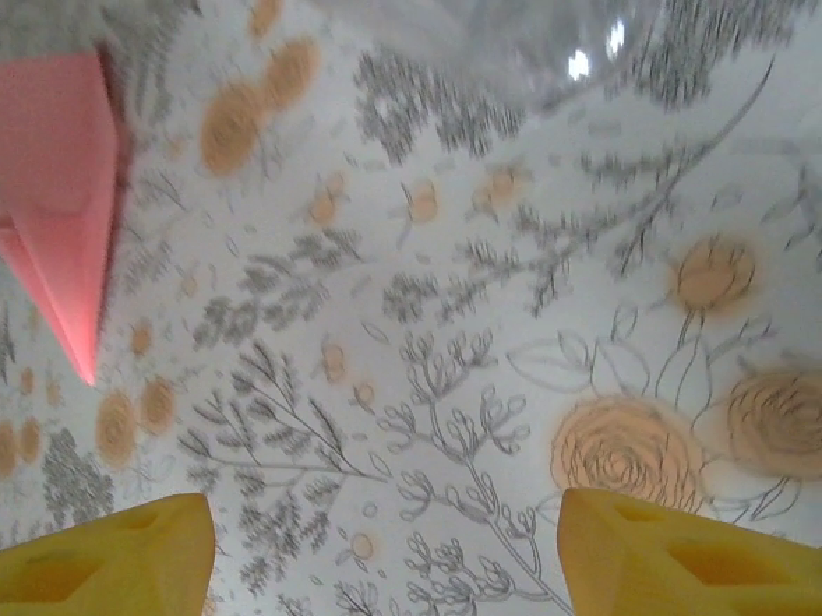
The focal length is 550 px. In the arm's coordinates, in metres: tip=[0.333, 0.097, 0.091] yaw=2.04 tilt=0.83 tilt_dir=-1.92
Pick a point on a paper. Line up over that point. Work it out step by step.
Paper: pixel (38, 113)
Going straight down, the gripper lands at: (554, 457)
Gap right in the image ≈ -0.275 m
Gap up in the image ≈ 0.180 m
Image right, in the arm's axes = (cos(yaw), sin(yaw)) = (cos(2.04), sin(2.04)) = (-0.452, 0.892)
Image up, in the arm's axes = (-sin(yaw), cos(yaw)) = (-0.892, -0.452)
Move = gap right × image right + gap up × image up = -0.275 × (-0.452, 0.892) + 0.180 × (-0.892, -0.452) = (-0.036, -0.327) m
New position = tip + move = (0.333, 0.097) + (-0.036, -0.327) = (0.297, -0.230) m
Length of the move = √((-0.036)² + (-0.327)²) = 0.329 m
Lined up to begin with (within 0.02 m)? 0.329 ≥ 0.02, so no
